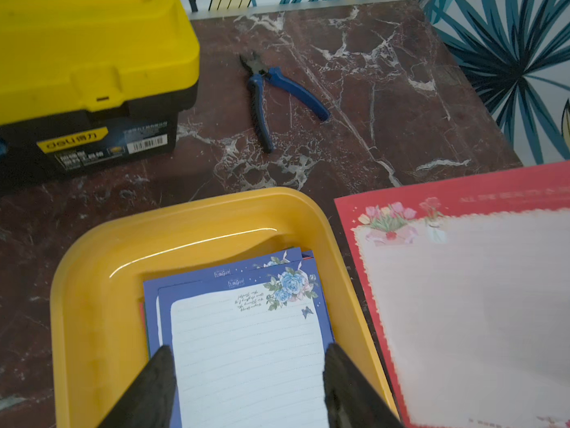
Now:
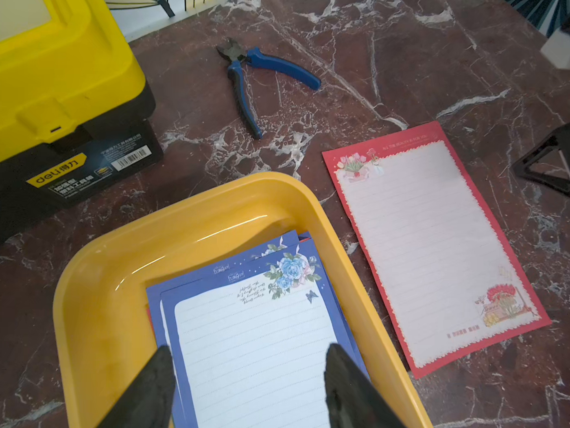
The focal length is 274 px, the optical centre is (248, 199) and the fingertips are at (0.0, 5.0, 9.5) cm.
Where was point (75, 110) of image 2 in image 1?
[129, 85]
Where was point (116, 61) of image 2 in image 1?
[182, 49]
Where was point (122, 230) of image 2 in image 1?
[137, 218]
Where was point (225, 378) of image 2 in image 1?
[215, 384]
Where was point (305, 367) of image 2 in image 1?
[294, 379]
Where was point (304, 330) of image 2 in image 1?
[296, 344]
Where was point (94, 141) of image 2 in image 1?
[123, 118]
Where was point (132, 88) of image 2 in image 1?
[188, 78]
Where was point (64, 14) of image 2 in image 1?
out of view
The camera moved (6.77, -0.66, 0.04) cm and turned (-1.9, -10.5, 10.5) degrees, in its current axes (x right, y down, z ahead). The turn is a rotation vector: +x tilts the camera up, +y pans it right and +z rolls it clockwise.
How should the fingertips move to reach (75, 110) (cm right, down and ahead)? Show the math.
Match in image 1: (129, 85)
Lens distortion: small
With the camera's turn undone = (129, 85) rotated by (1.9, 10.5, -10.5) degrees = (165, 100)
Disparity in x = 165 - 75 = 90 px
Pixels from centre = 165 - 248 = -83 px
Depth = (focal length · move right - pixels from centre · move ahead) / disparity = (274 · 6.77 - (-83) · 0.04) / 90 = (1854.98 - (-3.32)) / 90 = 1858.3 / 90 = 20.6 cm
Right of the camera ≈ -13.1 cm
Down from the camera ≈ -6.3 cm
From the fingertips = (right, down, depth) - fingertips = (-13.1, -6.3, 20.6) - (0.0, 5.0, 9.5) = (-13.1, -11.3, 11.1) cm
Between the fingers? no
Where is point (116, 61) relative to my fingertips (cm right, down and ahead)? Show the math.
Match in image 1: (182, 49)
Lens distortion: small
With the camera's turn undone = (182, 49) rotated by (1.9, 10.5, -10.5) degrees = (206, 52)
Disparity in x = 206 - 116 = 90 px
Pixels from centre = 206 - 248 = -42 px
Depth = (focal length · move right - pixels from centre · move ahead) / disparity = (274 · 6.77 - (-42) · 0.04) / 90 = (1854.98 - (-1.68)) / 90 = 1856.66 / 90 = 20.6 cm
Right of the camera ≈ -10.0 cm
Down from the camera ≈ -9.7 cm
From the fingertips = (right, down, depth) - fingertips = (-10.0, -9.7, 20.6) - (0.0, 5.0, 9.5) = (-10.0, -14.7, 11.1) cm
Between the fingers? no
